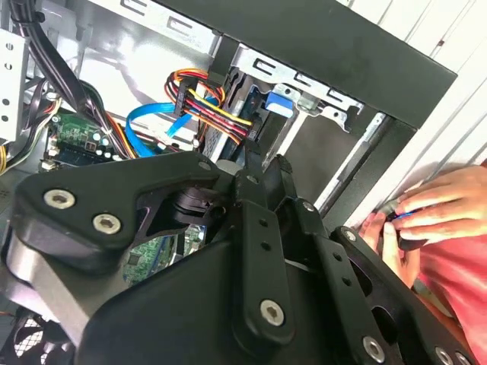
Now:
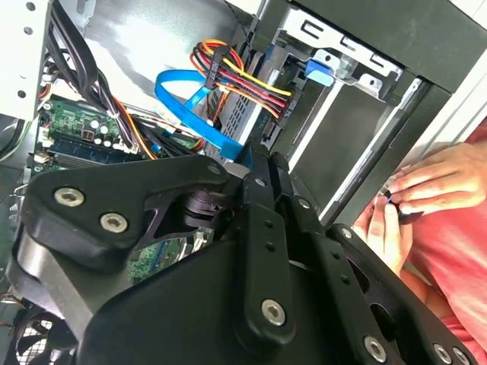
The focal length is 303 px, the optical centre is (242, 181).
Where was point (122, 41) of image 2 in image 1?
[125, 62]
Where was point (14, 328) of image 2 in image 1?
[16, 318]
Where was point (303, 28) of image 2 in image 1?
[256, 65]
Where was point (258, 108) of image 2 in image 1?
[224, 137]
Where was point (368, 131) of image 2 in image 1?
[336, 161]
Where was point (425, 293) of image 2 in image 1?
hidden
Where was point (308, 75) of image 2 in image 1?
[268, 107]
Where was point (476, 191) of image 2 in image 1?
[483, 219]
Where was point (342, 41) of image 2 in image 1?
[296, 77]
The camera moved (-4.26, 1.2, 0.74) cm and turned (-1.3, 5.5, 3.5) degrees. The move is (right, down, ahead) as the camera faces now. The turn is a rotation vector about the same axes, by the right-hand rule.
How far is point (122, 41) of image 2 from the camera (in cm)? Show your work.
In image 1: (125, 62)
Lens distortion: small
With the camera's turn undone = (125, 62) rotated by (1.3, -5.5, -3.5) degrees = (81, 57)
Parallax in x = 81 − 122 = -41 px
Pixels from centre = 81 − 242 = -161 px
Depth = (focal length × move right − pixels from centre × move ahead) / parallax = (303 × (-4.26) − (-161) × 0.74) / (-41) = (-1290.78 − (-119.14)) / (-41) = -1171.64 / (-41) = 28.6 cm
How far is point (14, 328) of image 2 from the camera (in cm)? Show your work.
In image 1: (16, 318)
Lens distortion: small
With the camera's turn undone = (16, 318) rotated by (1.3, -5.5, -3.5) degrees = (-20, 336)
Parallax in x = -20 − 14 = -34 px
Pixels from centre = -20 − 242 = -262 px
Depth = (focal length × move right − pixels from centre × move ahead) / parallax = (303 × (-4.26) − (-262) × 0.74) / (-34) = (-1290.78 − (-193.88)) / (-34) = -1096.9 / (-34) = 32.3 cm
